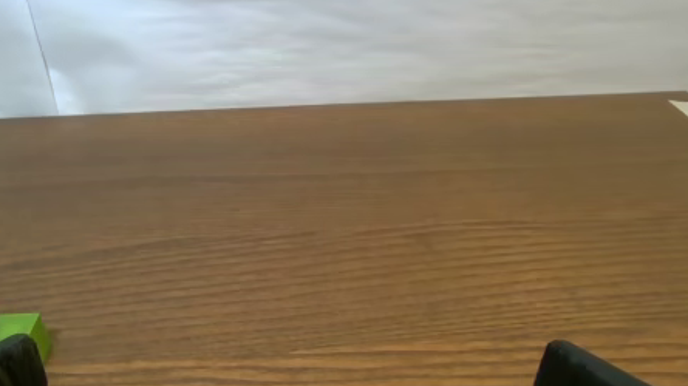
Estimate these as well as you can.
The distance from the camera to the green cube at pixel (x=16, y=323) is 280 millimeters.
Along the camera's viewing axis, pixel (x=28, y=2) is 523 millimeters out.
The distance between the lens and pixel (x=659, y=27) is 656 millimeters.
Ranking pixel (x=71, y=325) and pixel (x=115, y=25) by depth, the farther comes out as pixel (x=115, y=25).
From the lens, pixel (x=410, y=187) is about 479 millimeters away.
Of the two, pixel (x=308, y=39) and pixel (x=34, y=317), the farther is pixel (x=308, y=39).
The straight-line distance between pixel (x=308, y=39) and the green cube at pixel (x=16, y=323) is 437 millimeters.
